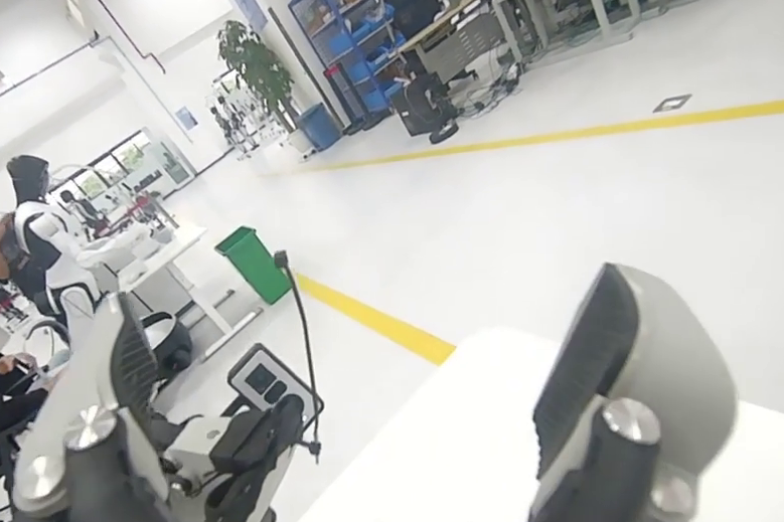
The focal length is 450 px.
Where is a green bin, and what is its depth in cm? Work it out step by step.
Position in the image: (242, 247)
Edge pixels: (229, 234), (285, 293)
Size in pixels = sqrt((285 - 229)^2 + (293 - 234)^2) = 81 px
True size ≈ 49.8 cm
Depth = focal length * true size / size in pixels = 450 * 49.8 / 81 = 276.7 cm
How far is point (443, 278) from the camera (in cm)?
202.6
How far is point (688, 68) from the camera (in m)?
2.278
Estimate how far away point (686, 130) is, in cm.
187.7
